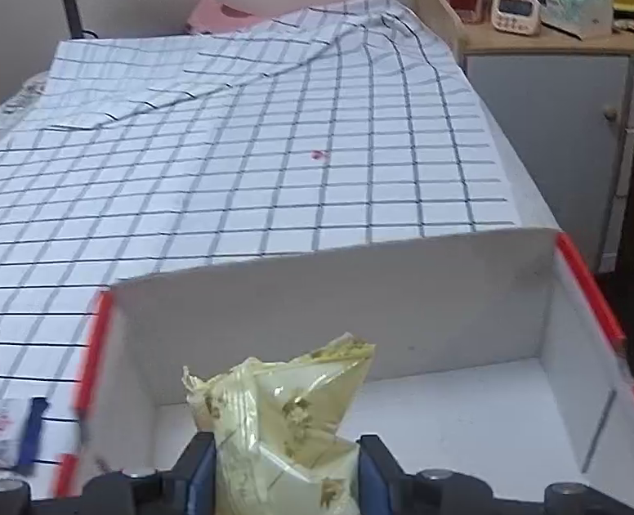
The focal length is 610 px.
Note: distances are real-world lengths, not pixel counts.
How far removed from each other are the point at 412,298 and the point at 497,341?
7.4 centimetres

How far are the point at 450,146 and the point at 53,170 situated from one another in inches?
19.49

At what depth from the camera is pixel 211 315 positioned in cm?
36.6

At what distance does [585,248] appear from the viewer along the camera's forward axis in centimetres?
108.4

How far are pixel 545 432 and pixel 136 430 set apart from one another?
25.8 centimetres

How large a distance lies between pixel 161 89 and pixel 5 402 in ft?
1.99

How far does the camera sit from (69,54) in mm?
981

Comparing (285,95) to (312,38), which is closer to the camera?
(285,95)

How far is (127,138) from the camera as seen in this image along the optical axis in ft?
2.56

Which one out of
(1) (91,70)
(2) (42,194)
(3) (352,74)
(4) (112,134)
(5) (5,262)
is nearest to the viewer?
(5) (5,262)

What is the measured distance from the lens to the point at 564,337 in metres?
0.35

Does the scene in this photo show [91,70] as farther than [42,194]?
Yes

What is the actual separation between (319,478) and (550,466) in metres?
0.27

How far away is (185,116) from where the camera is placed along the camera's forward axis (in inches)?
32.01

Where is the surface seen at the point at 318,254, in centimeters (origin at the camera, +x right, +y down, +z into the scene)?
(0.1, -0.2, 34.9)

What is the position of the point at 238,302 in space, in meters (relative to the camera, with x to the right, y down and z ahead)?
(-0.047, 0.027, 0.362)

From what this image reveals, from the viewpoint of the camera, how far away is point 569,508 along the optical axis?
0.08 metres

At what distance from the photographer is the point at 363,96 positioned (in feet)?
2.62

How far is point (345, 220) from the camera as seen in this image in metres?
0.57

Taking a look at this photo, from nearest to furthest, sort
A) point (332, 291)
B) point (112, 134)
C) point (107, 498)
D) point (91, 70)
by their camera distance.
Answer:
point (107, 498) → point (332, 291) → point (112, 134) → point (91, 70)

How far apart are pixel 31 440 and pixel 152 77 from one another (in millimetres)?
716

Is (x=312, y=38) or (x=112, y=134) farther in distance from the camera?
(x=312, y=38)

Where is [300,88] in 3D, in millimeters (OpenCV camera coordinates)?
(-22, -240, 844)
